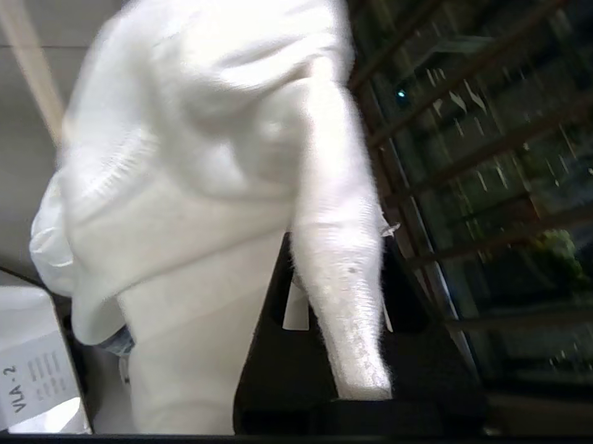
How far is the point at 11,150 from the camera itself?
0.849m

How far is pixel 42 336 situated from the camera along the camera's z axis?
1.883 ft

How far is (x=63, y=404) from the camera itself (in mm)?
554

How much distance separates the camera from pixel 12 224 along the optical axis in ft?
2.622

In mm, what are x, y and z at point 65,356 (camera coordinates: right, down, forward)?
(-335, 195, 576)

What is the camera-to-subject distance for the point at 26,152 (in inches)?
33.89

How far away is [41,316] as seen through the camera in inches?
22.92

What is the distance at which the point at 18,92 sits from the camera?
0.897 meters

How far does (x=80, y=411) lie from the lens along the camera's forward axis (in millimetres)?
562

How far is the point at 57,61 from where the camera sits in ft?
3.146
